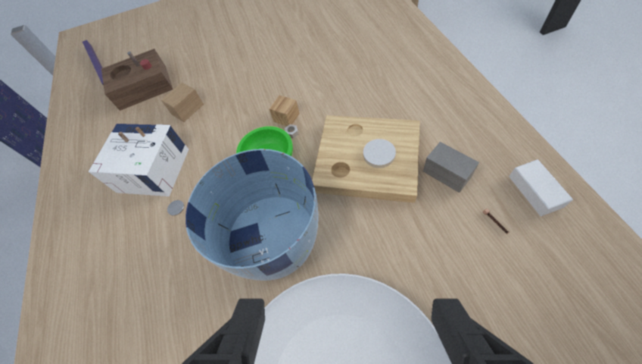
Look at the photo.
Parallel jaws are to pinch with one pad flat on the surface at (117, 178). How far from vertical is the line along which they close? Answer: roughly 90°
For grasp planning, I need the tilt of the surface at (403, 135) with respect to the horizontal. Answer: roughly 0°
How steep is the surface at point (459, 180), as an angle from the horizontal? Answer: roughly 89°
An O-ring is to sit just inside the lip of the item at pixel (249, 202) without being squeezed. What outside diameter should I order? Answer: roughly 5 inches
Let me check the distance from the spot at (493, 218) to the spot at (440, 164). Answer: roughly 3 inches
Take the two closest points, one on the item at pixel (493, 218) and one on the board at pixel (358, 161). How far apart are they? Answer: roughly 3 inches
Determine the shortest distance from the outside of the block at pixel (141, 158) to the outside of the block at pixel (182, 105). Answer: roughly 2 inches
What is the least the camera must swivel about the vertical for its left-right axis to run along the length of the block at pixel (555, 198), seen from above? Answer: roughly 71°
